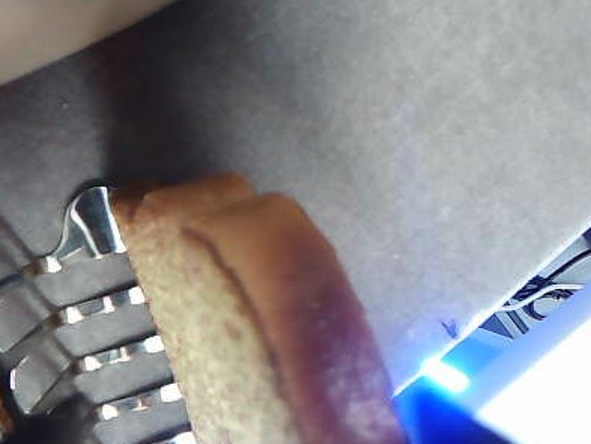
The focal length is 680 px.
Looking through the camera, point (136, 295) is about 236 mm away.
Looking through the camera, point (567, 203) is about 265 mm away.
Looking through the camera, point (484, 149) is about 257 mm away.
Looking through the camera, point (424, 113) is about 251 mm away.
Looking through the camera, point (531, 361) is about 275 mm away.
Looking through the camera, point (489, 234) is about 260 mm away.
